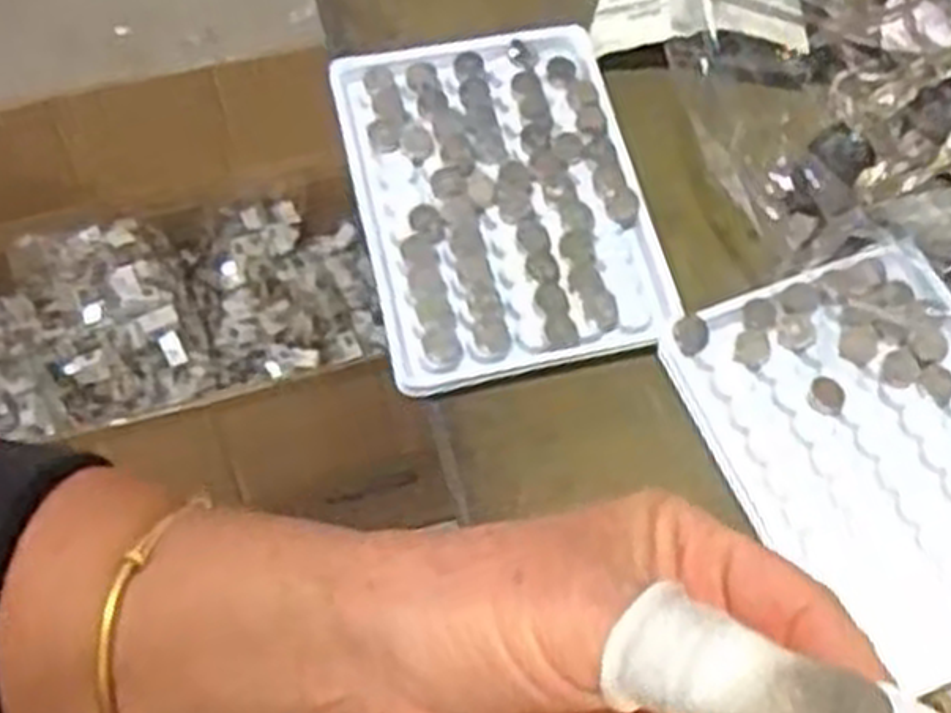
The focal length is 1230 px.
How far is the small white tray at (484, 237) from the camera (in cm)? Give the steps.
Opposite edges: (470, 38), (545, 372)
Physical size ~ 11.7 cm
Apparent size = sqrt((545 - 470)**2 + (372 - 38)**2) = 342 px
Distance from the camera = focal length * physical size / apparent size = 1230 * 11.7 / 342 = 42.1 cm
